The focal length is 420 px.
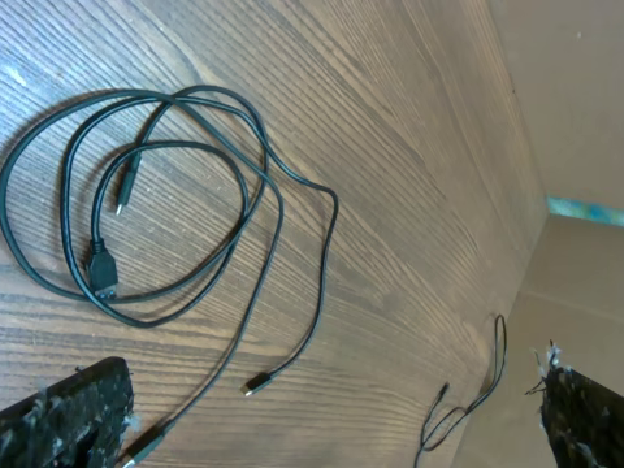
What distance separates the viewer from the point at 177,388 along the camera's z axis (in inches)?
13.93

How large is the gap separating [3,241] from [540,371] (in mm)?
953

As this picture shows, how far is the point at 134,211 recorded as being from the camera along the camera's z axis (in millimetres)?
297

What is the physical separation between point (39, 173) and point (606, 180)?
0.928m

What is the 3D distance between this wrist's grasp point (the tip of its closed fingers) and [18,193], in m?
0.237

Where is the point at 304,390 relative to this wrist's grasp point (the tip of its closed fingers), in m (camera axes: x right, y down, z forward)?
(-0.013, 0.141, 0.378)

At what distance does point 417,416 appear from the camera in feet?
2.320

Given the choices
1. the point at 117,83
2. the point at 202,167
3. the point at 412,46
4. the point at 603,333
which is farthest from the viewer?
the point at 603,333

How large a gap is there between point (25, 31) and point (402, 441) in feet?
2.318

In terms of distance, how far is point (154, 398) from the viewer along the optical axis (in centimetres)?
34.0

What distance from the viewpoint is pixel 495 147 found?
691 mm

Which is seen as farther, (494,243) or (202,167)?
(494,243)

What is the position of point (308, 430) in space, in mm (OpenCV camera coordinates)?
(-3, 231, 496)

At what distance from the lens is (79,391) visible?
80mm

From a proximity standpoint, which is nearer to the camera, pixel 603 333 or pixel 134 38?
pixel 134 38

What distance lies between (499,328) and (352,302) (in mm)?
582

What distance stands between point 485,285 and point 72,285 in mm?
718

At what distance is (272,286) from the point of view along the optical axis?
0.404 m

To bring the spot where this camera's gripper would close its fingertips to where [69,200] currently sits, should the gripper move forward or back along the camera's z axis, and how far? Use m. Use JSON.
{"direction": "forward", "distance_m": 0.173}

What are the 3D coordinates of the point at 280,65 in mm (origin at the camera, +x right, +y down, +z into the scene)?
(-26, -140, 353)

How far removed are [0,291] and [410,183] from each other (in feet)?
1.386

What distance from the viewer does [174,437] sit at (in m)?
0.363

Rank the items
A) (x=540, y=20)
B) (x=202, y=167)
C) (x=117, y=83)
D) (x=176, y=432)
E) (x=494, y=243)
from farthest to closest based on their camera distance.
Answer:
(x=494, y=243)
(x=540, y=20)
(x=176, y=432)
(x=202, y=167)
(x=117, y=83)

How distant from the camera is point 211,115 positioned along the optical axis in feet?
1.051

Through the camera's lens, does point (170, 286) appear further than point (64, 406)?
Yes

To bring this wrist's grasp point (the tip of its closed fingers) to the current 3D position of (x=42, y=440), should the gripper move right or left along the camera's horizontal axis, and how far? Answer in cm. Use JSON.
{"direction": "left", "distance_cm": 5.0}

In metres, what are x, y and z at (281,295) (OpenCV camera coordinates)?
(-0.029, 0.060, 0.415)
